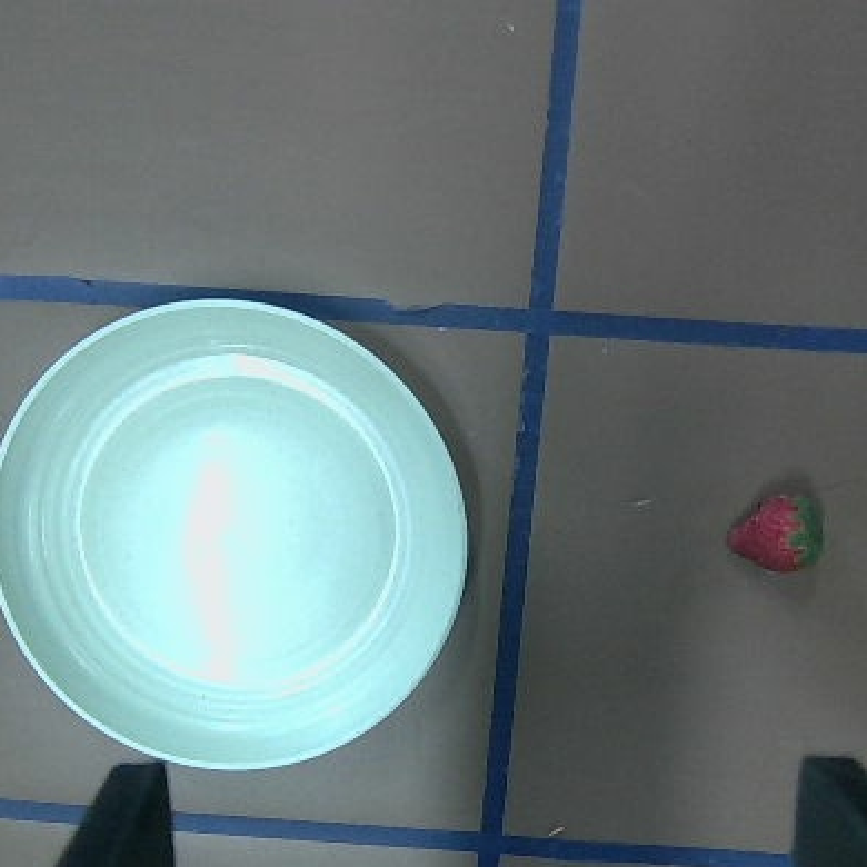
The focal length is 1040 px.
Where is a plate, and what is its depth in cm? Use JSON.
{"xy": [227, 527], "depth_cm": 44.6}
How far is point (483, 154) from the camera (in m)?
0.420
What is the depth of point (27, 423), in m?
0.423
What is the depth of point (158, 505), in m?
0.444
